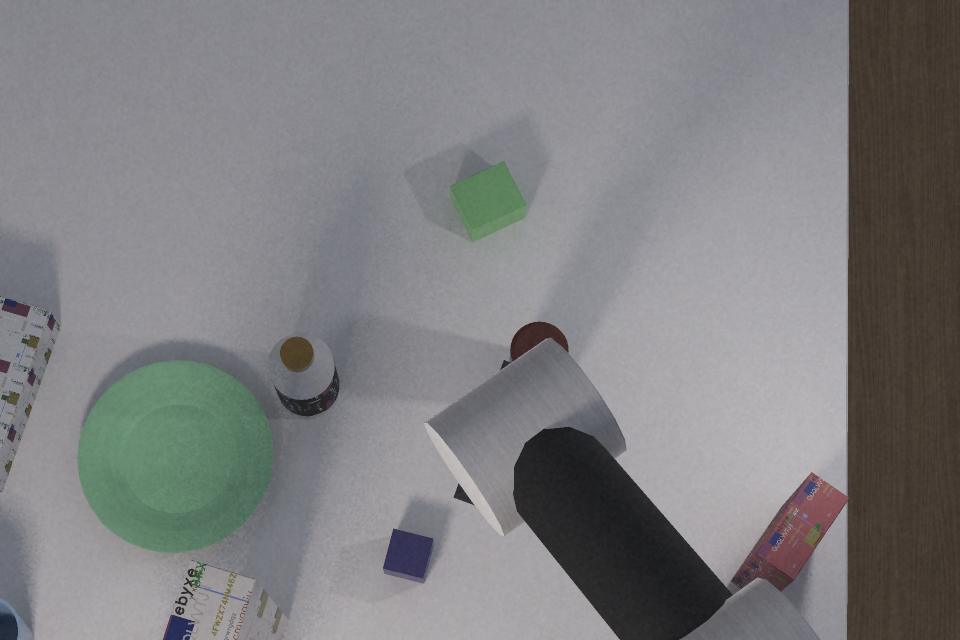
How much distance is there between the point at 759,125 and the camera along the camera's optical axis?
6.978 ft

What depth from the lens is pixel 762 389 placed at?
2061 mm

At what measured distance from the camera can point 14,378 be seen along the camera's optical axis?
200.0 centimetres

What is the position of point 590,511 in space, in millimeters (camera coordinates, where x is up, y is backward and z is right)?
(-140, -1562, 81)

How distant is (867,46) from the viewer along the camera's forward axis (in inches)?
122.65

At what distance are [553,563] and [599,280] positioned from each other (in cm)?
28.1

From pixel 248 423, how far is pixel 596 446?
1.714 feet

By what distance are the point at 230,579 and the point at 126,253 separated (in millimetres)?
495

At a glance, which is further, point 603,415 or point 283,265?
point 283,265

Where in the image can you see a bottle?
(304, 375)

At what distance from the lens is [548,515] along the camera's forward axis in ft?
5.198

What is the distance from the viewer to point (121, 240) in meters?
2.096

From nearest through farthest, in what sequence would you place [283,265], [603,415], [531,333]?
[603,415] < [531,333] < [283,265]

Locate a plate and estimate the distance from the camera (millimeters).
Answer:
(175, 456), 2040 millimeters

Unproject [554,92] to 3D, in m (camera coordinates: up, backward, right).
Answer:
(0.228, -2.135, 0.075)

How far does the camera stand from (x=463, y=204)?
206.3 centimetres

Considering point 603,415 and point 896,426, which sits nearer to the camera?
point 603,415

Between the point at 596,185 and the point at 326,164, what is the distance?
10.56 inches

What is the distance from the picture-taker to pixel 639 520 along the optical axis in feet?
5.087
